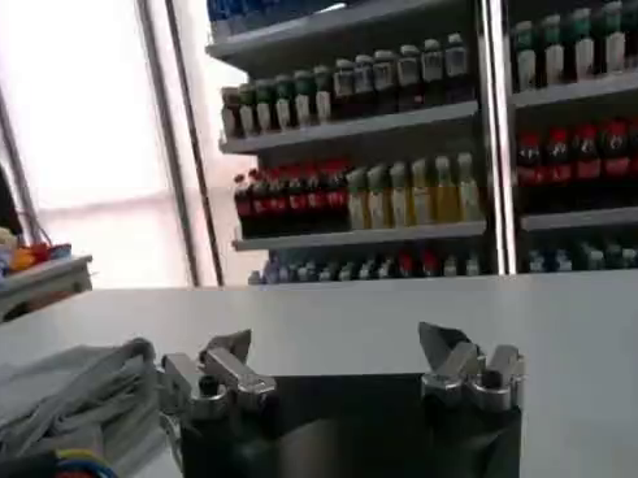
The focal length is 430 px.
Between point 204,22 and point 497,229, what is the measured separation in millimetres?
1704

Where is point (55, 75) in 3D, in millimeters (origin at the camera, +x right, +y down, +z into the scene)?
(-1523, -939, 2503)

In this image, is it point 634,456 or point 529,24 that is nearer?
point 634,456

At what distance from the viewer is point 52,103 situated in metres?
2.559

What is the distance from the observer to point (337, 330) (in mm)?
511

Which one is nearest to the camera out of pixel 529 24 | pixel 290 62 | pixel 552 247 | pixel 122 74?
pixel 529 24

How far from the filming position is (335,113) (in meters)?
1.457

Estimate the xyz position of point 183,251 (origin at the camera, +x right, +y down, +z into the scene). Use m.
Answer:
(-0.760, 0.071, 2.434)

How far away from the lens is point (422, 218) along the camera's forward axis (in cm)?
136.8

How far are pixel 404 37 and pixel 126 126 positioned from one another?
1649mm

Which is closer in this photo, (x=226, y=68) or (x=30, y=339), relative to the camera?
(x=30, y=339)

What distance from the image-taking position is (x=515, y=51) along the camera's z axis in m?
1.235

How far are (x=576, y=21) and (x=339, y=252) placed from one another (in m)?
1.028

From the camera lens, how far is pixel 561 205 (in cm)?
123.8

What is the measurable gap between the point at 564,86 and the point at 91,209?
2.550 m

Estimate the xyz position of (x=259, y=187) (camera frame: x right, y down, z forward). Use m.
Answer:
(-0.214, -0.183, 1.553)

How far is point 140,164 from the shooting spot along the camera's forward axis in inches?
96.31

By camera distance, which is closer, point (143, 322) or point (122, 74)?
point (143, 322)

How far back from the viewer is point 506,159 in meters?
1.147

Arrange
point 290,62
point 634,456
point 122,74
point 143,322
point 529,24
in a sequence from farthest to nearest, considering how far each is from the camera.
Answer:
point 122,74, point 290,62, point 529,24, point 143,322, point 634,456

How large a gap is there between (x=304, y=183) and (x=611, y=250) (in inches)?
38.16

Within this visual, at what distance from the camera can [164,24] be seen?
2182 mm

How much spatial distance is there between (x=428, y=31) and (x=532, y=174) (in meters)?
0.647
